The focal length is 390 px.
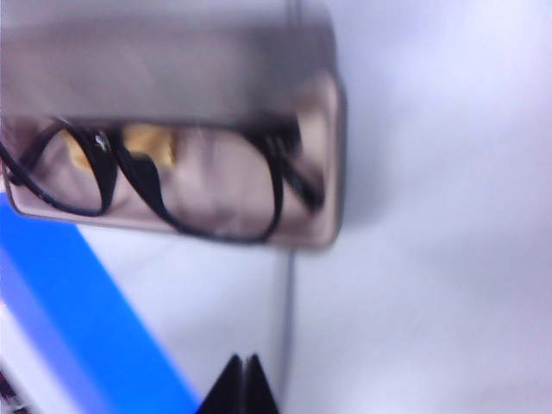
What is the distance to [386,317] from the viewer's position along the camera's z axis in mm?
159

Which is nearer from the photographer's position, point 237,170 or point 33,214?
point 237,170

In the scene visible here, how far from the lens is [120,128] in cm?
15.7

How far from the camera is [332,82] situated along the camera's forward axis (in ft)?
0.455

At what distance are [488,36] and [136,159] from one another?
13.4 centimetres

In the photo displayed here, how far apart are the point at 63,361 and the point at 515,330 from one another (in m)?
0.239

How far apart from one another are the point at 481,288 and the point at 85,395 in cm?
23.0

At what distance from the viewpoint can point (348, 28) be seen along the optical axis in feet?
0.443

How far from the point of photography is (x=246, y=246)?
171mm

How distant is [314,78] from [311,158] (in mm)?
28

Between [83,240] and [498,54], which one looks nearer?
[498,54]

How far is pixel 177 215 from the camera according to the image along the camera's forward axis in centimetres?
17.7

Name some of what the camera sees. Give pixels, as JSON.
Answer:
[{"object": "open case", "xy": [182, 87]}]

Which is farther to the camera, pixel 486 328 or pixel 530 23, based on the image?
pixel 486 328

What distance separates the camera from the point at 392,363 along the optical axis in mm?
164

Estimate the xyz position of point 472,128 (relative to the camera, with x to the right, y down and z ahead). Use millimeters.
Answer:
(63, -26, 131)

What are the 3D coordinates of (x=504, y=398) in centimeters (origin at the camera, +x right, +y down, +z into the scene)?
(8.6, 7.4, 15.2)

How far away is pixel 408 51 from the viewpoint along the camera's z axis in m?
0.131
